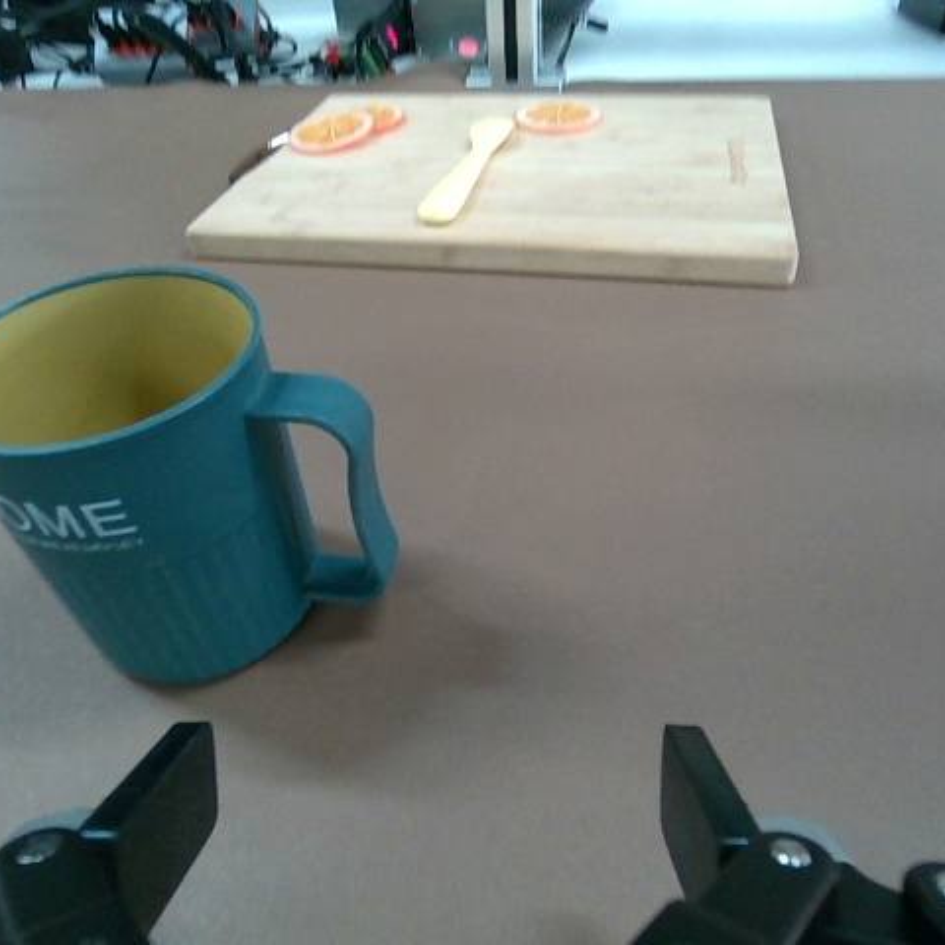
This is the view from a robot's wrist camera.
To be in the horizontal centre of the wrist-camera image, the cup at column 119, row 473 would need to be nudged to the right.
To reach the cup at column 119, row 473, the bamboo cutting board at column 638, row 188 would have to move horizontally in the image, toward the left.
the on-screen vertical direction for getting the cup at column 119, row 473 to the bamboo cutting board at column 638, row 188 is up
the bamboo cutting board at column 638, row 188 is the destination; in depth from the camera, the cup at column 119, row 473 goes farther
